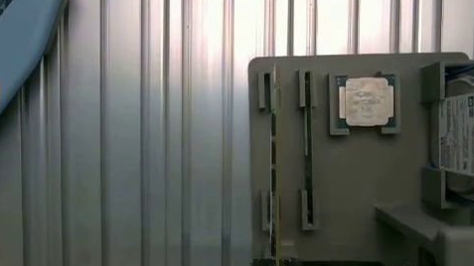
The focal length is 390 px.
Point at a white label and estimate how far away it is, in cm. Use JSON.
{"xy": [463, 117], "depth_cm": 30.1}
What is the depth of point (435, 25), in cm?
37.0
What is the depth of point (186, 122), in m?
0.376
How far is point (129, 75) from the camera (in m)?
0.375
